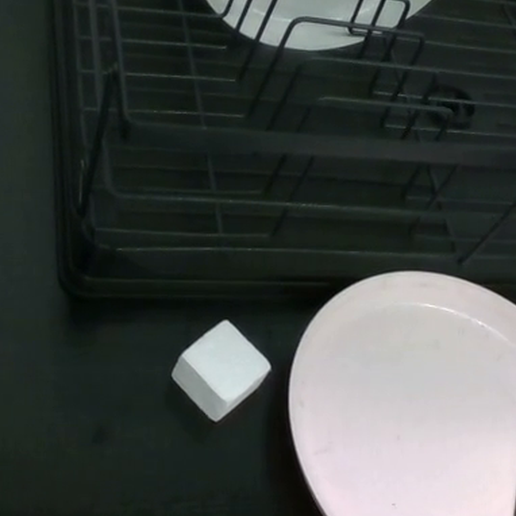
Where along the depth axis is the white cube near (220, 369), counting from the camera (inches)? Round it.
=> 16 in, roughly.
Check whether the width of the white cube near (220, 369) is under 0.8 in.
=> No
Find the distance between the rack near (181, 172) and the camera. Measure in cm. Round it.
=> Approximately 51 cm.
